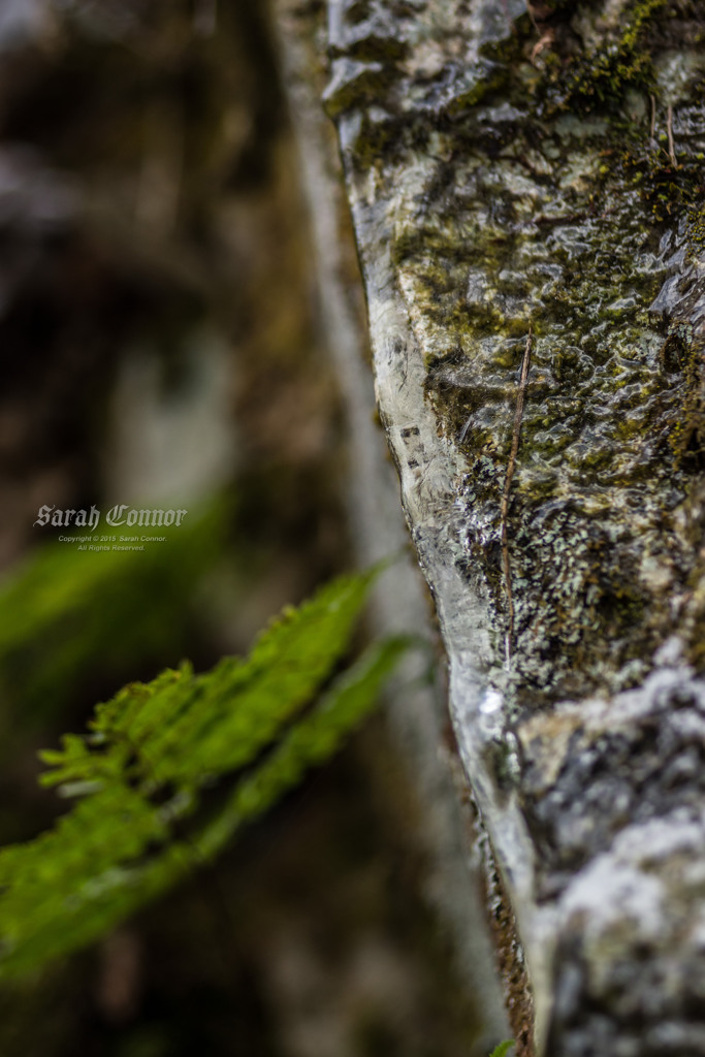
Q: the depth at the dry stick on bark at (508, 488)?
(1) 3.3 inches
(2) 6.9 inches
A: 2
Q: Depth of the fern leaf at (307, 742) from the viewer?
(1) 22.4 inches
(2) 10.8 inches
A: 2
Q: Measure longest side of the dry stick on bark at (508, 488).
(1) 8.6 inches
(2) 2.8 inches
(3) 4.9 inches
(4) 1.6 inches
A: 2
